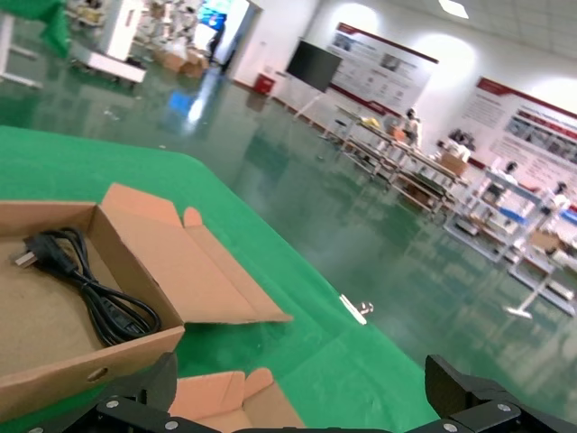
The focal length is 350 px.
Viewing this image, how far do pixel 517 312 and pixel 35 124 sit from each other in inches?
167.23

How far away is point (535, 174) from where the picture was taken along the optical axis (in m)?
5.047

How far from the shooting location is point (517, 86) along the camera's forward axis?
533.1 cm

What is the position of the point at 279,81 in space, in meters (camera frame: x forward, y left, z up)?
(7.596, 0.225, 2.944)

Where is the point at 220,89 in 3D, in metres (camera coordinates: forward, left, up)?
(6.523, 1.294, 2.379)

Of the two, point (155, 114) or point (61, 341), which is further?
point (155, 114)

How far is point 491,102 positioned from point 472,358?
472.0 centimetres

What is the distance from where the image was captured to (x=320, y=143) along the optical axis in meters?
5.910

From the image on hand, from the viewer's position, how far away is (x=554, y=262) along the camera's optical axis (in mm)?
2620

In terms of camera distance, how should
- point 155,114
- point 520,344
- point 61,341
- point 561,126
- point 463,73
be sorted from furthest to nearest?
point 463,73, point 561,126, point 155,114, point 520,344, point 61,341

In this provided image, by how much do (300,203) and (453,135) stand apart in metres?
3.732

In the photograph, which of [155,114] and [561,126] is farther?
[561,126]

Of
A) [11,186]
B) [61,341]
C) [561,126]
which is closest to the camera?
[61,341]

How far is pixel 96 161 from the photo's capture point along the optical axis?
71.8cm

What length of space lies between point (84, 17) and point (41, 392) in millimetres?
6268

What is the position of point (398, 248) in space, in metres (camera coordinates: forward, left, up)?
(3.352, -1.030, -0.287)

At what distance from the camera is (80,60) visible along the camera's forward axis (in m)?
4.361

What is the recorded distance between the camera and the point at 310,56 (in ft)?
23.287

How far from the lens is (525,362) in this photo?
243.4cm

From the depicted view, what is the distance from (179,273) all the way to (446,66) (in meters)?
6.657

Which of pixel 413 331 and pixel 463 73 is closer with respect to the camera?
pixel 413 331

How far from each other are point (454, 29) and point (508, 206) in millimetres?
3275

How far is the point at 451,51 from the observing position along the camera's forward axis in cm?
589.3
